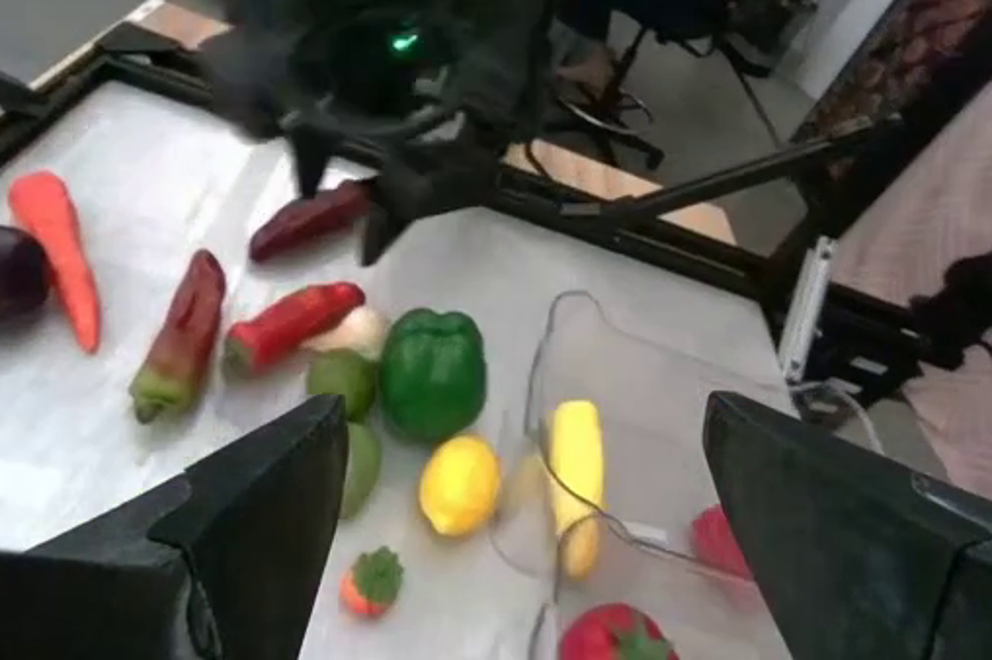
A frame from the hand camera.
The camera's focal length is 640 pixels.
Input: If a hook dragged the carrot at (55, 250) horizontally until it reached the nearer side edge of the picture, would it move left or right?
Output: Left
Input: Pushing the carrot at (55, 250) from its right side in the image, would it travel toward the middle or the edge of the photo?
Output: The edge
